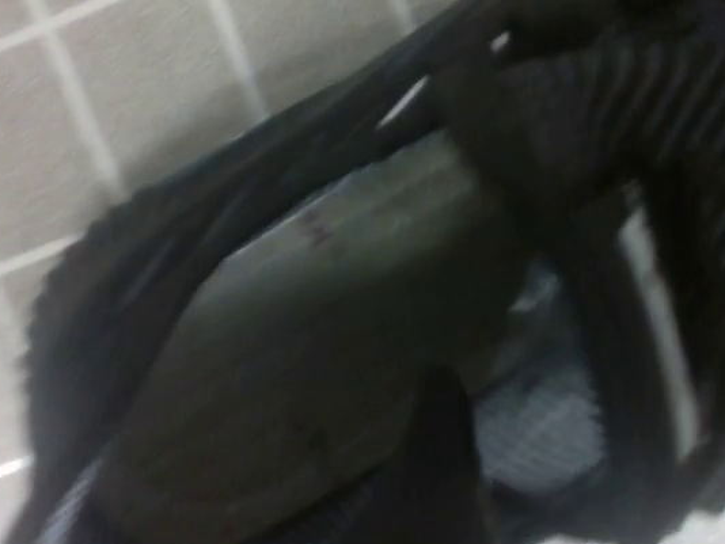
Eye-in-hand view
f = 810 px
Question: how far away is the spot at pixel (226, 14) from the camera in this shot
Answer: 193 millimetres

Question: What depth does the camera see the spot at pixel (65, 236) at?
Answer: 203 millimetres

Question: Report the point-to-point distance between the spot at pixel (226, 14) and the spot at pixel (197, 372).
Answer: 94 millimetres

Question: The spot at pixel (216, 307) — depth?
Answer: 138 millimetres

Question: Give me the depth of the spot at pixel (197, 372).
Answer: 140 millimetres

